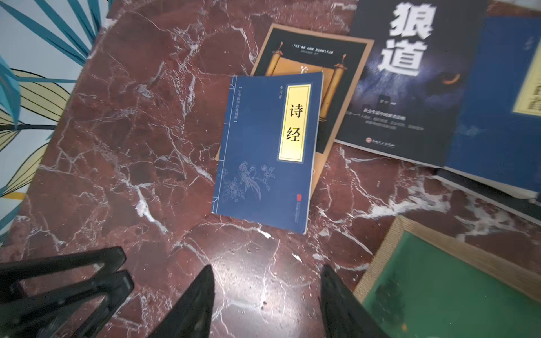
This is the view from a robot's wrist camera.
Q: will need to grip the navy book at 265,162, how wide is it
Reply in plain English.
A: The true width of the navy book at 265,162 is 12.9 cm.
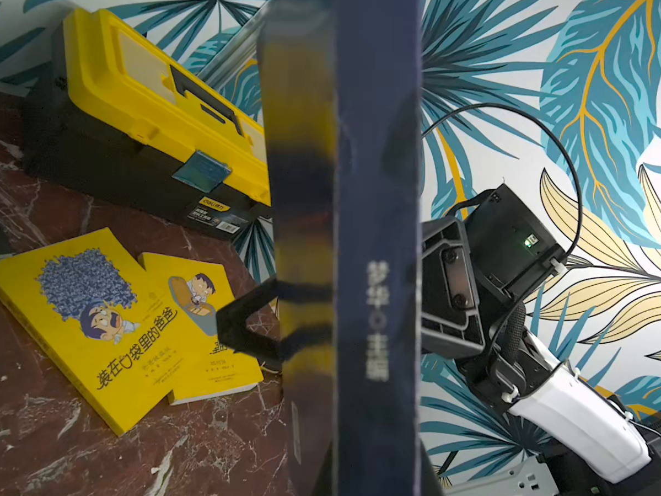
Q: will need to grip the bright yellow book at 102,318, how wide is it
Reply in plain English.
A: The true width of the bright yellow book at 102,318 is 14.3 cm.
